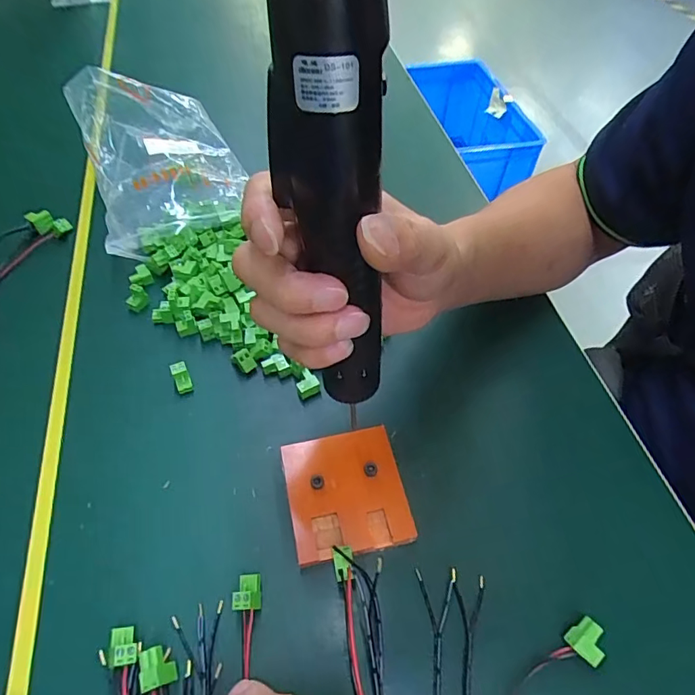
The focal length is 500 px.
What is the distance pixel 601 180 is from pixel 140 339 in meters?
0.378

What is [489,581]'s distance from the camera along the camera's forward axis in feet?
0.951

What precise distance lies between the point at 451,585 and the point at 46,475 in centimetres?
27.0

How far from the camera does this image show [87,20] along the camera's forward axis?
0.802m

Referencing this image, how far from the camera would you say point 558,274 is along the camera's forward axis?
402mm

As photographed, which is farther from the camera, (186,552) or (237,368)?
(237,368)

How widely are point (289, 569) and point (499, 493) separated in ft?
0.455

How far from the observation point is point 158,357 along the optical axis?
38.8cm

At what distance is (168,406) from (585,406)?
302mm

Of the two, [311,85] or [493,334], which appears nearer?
[311,85]

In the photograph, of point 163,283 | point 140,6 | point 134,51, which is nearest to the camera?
point 163,283

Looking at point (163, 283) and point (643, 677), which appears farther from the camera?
point (163, 283)

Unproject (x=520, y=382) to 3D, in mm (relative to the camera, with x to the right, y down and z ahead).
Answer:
(133, 27, 381)

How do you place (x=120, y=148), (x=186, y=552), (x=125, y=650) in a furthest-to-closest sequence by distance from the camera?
(x=120, y=148), (x=186, y=552), (x=125, y=650)

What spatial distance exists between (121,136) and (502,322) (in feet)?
1.344

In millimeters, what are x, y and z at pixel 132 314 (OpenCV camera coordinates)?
(-180, -28, 417)

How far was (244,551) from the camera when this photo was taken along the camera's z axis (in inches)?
12.00

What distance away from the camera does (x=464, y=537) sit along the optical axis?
0.990ft

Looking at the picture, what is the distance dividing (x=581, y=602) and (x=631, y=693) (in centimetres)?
4.6

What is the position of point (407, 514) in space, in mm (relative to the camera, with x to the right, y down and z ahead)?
(37, 103, 307)

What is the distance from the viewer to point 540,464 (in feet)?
1.071

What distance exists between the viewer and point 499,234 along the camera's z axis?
34.0 centimetres

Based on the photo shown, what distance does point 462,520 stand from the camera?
0.307 metres
